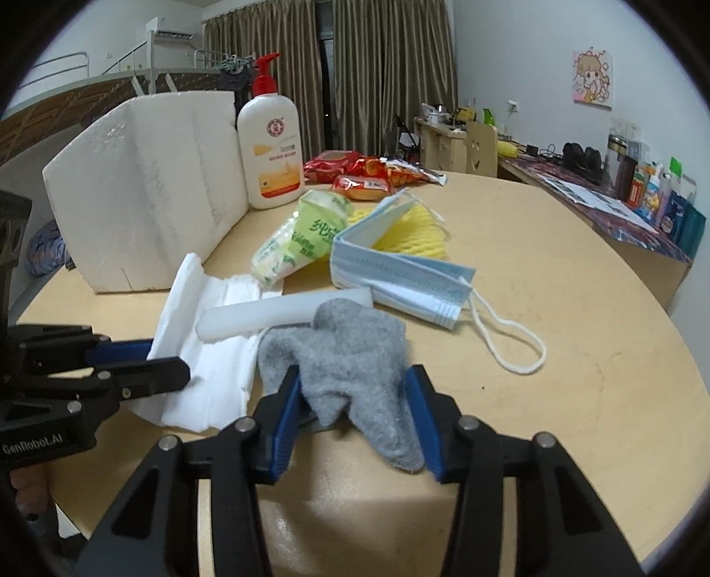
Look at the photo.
Need depth of the crumpled grey sock at (346, 355) from the camera. Use inches. -> 4 inches
How much depth separates point (253, 302) from point (558, 184) (inches)? -> 13 inches
When you look at this photo, can you tell me which of the two, point (351, 129) or point (499, 430), is positioned farther away from the camera that took it? -> Point (351, 129)
I'd like to know which is nearer the camera: point (452, 341) or point (176, 365). -> Point (176, 365)
